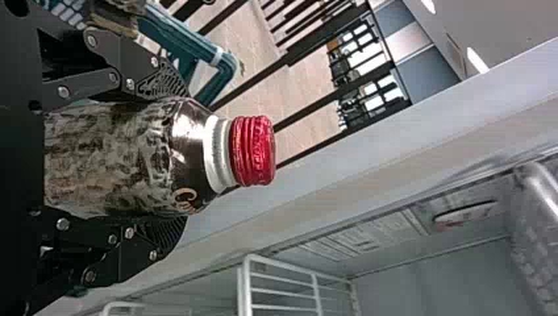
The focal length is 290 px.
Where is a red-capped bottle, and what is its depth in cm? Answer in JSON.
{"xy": [140, 158], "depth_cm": 13.6}
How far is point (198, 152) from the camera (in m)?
0.143
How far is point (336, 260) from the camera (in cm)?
43.7
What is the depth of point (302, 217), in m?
0.290
